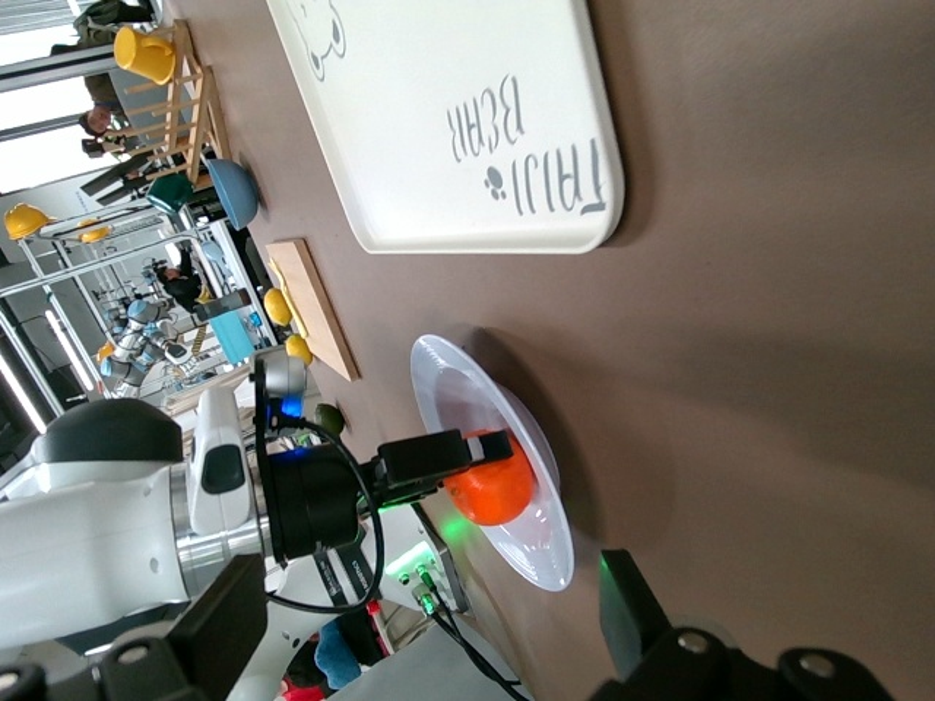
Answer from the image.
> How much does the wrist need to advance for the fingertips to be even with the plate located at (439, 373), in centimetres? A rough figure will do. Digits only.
30
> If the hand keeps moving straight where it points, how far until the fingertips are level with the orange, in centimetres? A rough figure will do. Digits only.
24
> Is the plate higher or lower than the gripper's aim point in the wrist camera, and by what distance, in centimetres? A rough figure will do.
1 up
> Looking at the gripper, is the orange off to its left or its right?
right
